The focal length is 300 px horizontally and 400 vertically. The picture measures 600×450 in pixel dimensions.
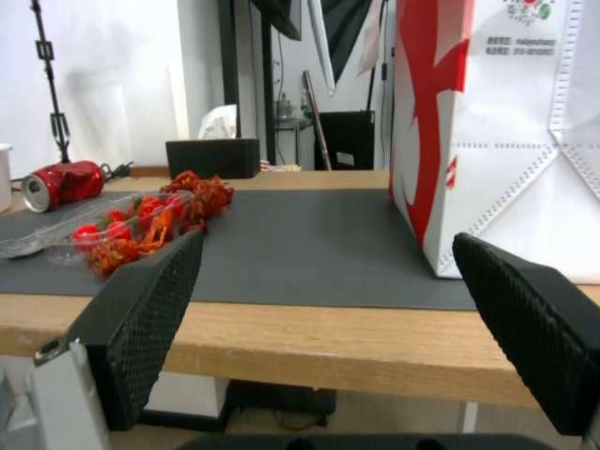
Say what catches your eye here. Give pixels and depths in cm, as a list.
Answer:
- bag [500, 125]: 26.1 cm
- can [63, 184]: 58.3 cm
- leftovers [125, 227]: 36.8 cm

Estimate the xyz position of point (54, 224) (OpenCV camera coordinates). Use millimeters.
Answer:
(-416, -4, 507)

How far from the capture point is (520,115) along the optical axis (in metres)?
0.26

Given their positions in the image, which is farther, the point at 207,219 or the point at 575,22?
the point at 207,219

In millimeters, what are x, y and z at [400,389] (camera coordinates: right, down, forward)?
(68, 84, 209)

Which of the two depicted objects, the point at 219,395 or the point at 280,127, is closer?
the point at 219,395

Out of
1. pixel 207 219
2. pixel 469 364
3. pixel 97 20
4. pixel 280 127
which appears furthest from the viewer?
pixel 280 127

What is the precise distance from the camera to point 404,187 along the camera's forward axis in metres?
0.39

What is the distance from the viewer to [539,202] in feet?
0.90

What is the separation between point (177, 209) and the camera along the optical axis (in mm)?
467

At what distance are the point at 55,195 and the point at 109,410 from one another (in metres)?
0.65

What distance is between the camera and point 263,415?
1.19 metres

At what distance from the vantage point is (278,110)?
6.439ft

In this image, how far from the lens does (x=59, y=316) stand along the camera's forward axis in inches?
10.55

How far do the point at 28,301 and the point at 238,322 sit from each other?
0.22 metres

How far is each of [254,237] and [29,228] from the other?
389mm

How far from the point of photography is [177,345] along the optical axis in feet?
0.77

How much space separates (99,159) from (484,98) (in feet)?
3.48
